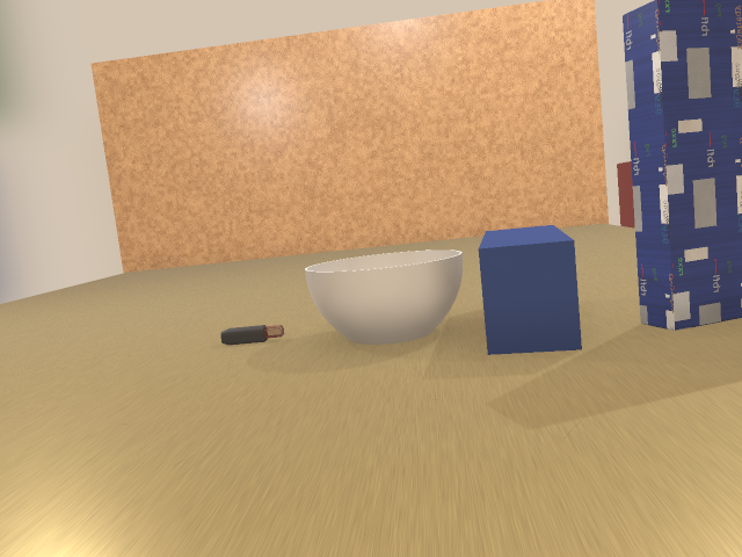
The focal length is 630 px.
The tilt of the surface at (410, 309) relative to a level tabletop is 64°.
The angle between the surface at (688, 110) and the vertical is 0°.
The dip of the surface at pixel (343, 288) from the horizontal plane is 83°.
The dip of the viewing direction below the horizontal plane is 7°.
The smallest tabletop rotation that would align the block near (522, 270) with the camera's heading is 13°.
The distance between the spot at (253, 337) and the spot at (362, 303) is 12.8 centimetres.
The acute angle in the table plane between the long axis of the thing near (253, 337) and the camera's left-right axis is 4°.
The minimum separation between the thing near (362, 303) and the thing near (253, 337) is 4.2 centimetres.
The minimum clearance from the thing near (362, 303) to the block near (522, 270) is 1.7 centimetres.
